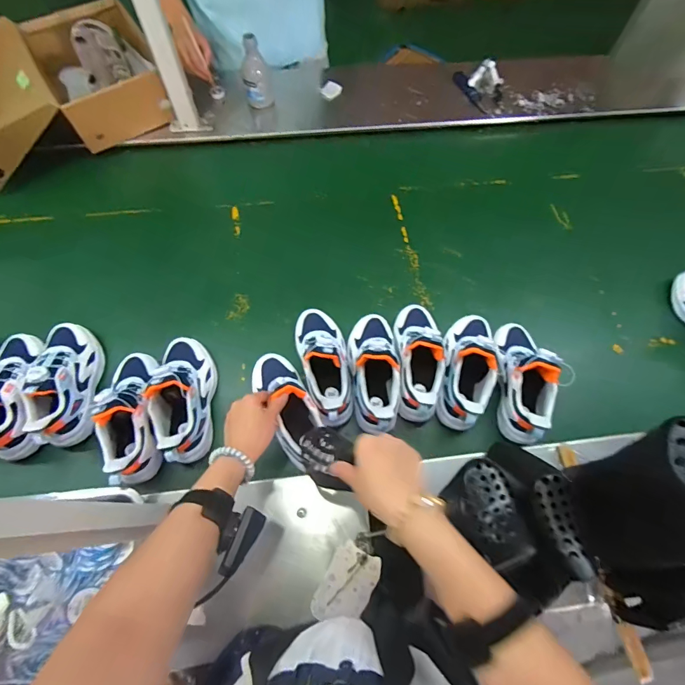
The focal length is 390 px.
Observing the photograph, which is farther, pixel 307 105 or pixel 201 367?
pixel 307 105

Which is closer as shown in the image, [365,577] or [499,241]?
[365,577]

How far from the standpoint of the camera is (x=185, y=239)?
1.293 meters

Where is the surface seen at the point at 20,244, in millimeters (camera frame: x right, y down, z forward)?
(-901, -274, 1097)

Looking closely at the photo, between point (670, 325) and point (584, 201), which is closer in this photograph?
point (670, 325)

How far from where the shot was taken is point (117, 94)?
2.740 feet

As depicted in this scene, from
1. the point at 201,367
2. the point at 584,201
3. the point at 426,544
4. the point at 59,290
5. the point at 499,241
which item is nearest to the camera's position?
the point at 426,544

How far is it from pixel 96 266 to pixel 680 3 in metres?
1.983

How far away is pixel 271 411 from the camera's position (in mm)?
566

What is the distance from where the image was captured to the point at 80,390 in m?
0.669

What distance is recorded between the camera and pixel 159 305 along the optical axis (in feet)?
4.523

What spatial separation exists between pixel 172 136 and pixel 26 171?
0.325 m

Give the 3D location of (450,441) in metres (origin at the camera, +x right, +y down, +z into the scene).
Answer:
(0.203, 0.186, 0.739)

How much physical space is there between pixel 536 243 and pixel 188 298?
112.5cm

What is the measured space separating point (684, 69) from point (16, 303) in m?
2.257

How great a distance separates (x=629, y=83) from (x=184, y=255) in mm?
1708

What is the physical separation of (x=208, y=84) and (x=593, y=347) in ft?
3.525

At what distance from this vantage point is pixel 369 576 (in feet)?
1.881

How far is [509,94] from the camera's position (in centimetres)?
100.8

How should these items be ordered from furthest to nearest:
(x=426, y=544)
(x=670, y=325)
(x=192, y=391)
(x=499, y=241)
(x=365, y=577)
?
1. (x=499, y=241)
2. (x=670, y=325)
3. (x=192, y=391)
4. (x=365, y=577)
5. (x=426, y=544)

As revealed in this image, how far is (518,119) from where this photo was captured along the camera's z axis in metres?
0.992

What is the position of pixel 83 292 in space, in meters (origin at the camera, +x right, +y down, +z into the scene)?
(-0.831, -0.160, 1.260)

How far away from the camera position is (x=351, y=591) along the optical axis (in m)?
0.570
